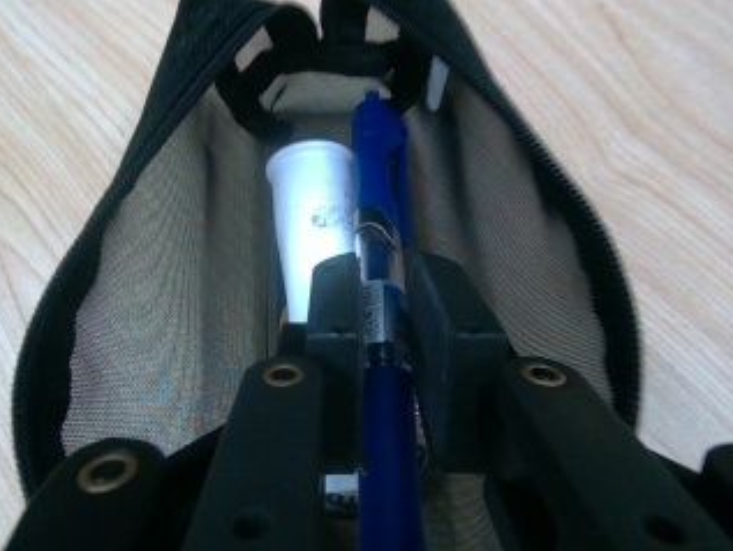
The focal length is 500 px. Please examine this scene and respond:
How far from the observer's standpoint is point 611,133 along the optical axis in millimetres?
179

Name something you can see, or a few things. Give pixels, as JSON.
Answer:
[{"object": "blue pen", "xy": [378, 216]}, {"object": "pouch", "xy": [132, 299]}]

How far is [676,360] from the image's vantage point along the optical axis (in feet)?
0.515

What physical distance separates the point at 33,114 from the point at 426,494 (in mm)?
191

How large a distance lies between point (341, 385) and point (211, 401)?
0.084 meters

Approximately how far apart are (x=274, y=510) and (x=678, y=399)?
0.146 meters

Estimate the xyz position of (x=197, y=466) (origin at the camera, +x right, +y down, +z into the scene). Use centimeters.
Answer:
(-2.3, 2.5, 6.6)

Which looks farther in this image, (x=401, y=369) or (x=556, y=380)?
(x=401, y=369)

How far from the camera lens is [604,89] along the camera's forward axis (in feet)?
0.604

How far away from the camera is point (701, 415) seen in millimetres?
152

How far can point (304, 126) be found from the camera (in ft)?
0.576

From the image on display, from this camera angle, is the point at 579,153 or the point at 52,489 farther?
the point at 579,153

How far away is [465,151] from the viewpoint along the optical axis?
0.174 metres

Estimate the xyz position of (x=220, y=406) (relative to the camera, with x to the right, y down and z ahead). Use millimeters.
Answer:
(-44, 39, 148)

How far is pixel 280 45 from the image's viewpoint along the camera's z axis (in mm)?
144

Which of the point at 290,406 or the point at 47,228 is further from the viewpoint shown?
the point at 47,228

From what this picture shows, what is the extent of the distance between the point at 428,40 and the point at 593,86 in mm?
98

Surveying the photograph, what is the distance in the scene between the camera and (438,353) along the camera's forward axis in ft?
0.268
